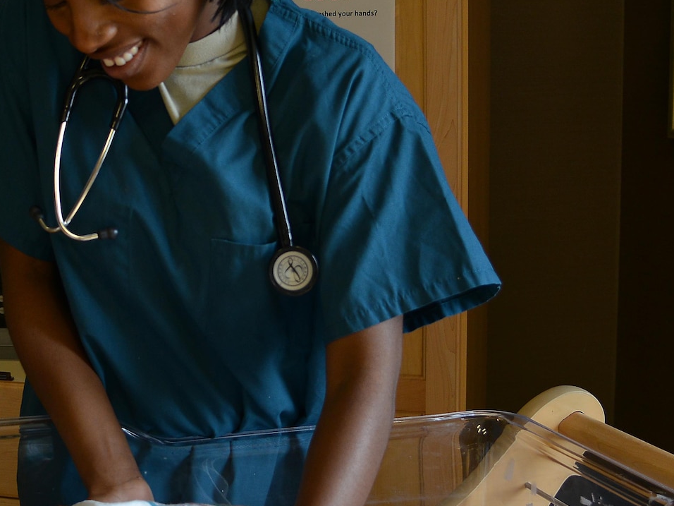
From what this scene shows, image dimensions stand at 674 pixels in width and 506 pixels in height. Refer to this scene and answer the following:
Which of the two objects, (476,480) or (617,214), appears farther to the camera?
(617,214)

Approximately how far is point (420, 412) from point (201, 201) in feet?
3.83

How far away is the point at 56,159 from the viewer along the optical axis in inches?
42.3

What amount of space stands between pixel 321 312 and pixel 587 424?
0.84 ft

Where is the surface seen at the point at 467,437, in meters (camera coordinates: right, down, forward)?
(0.12, 0.16, 1.01)

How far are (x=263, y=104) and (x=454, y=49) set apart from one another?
42.4 inches

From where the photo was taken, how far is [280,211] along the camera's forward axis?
1018 mm

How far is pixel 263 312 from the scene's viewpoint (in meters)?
1.06

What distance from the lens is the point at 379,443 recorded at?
2.97ft

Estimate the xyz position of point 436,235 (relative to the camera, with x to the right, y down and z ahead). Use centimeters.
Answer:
(9, -2, 98)

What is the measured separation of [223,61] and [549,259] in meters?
1.84

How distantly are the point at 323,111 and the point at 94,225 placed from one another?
0.25 m

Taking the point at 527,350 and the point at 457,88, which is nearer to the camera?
the point at 457,88

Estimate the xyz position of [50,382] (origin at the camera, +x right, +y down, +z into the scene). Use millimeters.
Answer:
(-275, 125, 1103)

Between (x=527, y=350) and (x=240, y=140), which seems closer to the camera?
(x=240, y=140)

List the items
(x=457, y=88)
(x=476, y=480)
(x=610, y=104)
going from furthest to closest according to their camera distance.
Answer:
(x=610, y=104) → (x=457, y=88) → (x=476, y=480)

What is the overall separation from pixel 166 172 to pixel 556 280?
6.11 feet

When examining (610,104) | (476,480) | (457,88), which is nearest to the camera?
(476,480)

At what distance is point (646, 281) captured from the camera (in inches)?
106

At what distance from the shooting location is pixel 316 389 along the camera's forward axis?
43.4 inches

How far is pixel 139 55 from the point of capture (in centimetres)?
98

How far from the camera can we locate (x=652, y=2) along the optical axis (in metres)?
2.61

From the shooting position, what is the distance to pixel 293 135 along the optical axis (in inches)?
40.5
